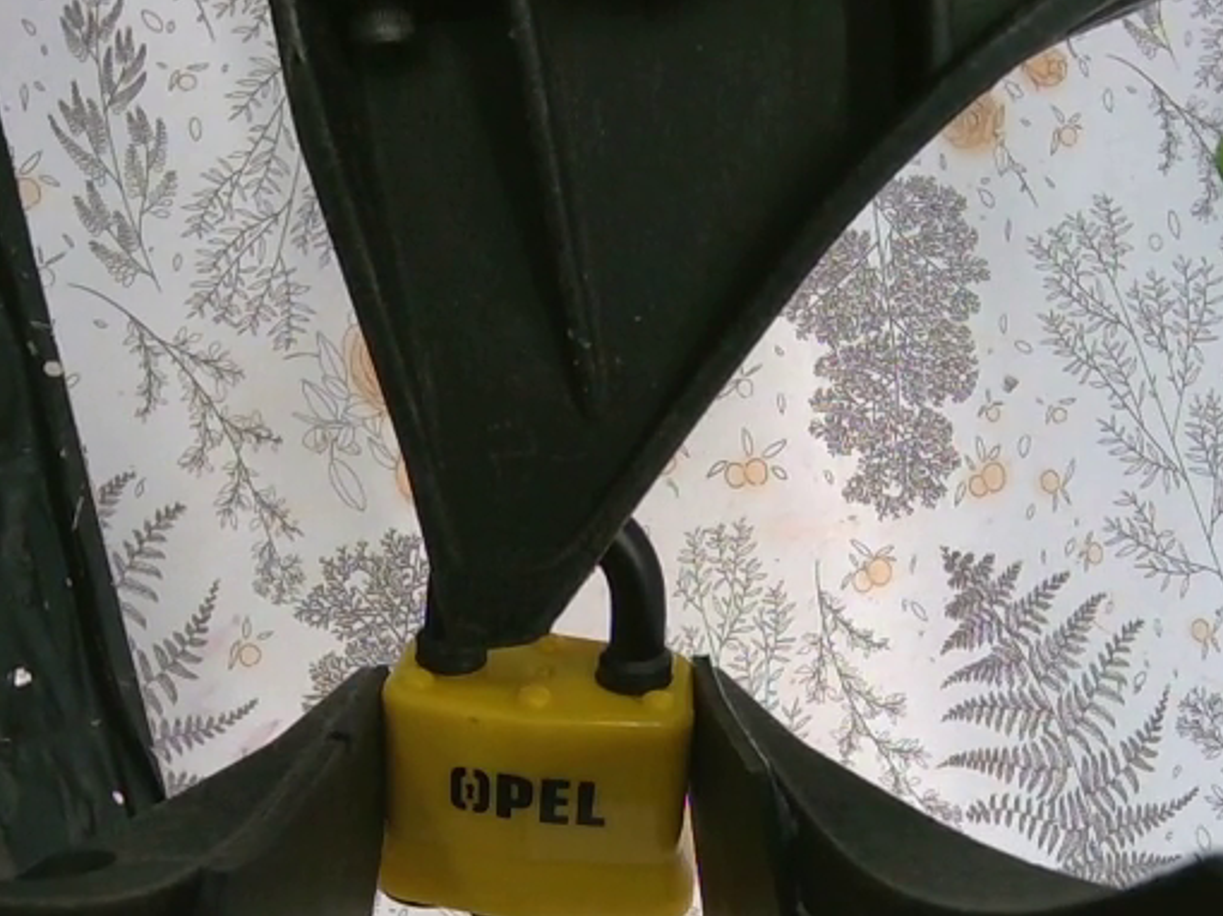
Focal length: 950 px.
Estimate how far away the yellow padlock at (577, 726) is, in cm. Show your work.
Physical size ≈ 4.2 cm
Endpoints: (387, 729), (692, 725)
Size in the image = √((692 - 387)² + (729 - 725)²) = 305 px
Depth = focal length × physical size / size in the image = 950 × 4.2 / 305 = 13.1 cm
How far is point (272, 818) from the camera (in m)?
0.09
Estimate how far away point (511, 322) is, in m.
0.11
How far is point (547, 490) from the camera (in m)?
0.11
